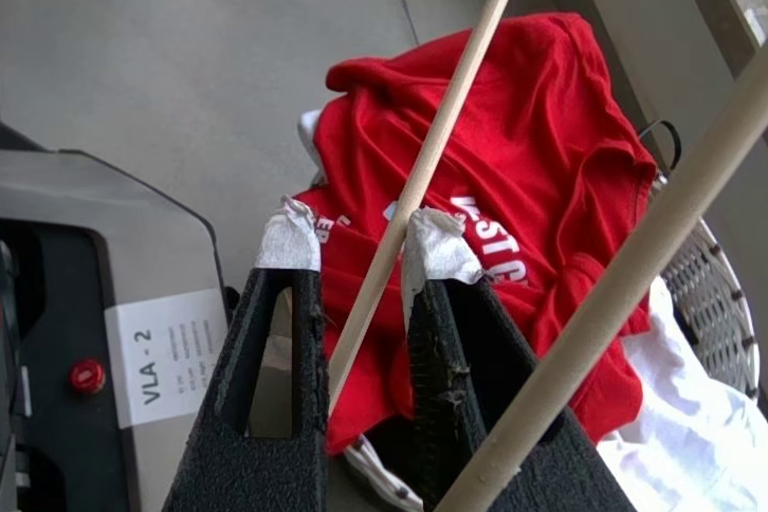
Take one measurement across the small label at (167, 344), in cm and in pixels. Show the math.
Actual span ≈ 10.0 cm
Opposite edges: (159, 299), (180, 414)
Apparent span = sqrt((180 - 159)^2 + (414 - 299)^2) = 117 px
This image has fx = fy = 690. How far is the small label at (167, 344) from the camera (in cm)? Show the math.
Distance from the camera = focal length * actual span / apparent span = 690 * 10.0 / 117 = 59.0 cm
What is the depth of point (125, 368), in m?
0.57
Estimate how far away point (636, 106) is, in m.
0.96
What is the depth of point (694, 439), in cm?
47.3
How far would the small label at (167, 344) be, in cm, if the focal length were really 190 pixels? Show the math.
Distance from the camera = focal length * actual span / apparent span = 190 * 10.0 / 117 = 16.2 cm
